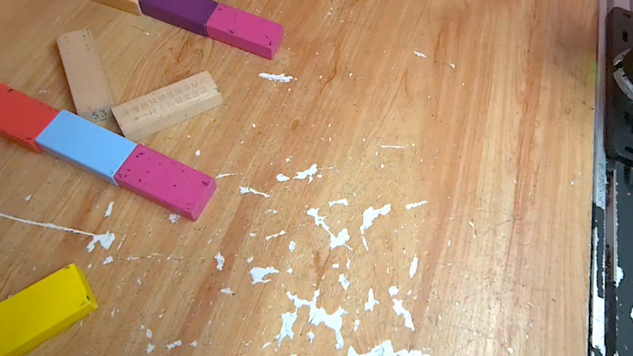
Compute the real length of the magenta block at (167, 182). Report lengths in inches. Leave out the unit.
2.5
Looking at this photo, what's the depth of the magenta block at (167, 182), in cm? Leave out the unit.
29.4
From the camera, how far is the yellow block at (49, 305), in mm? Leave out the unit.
249
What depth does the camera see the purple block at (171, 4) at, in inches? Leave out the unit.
14.4
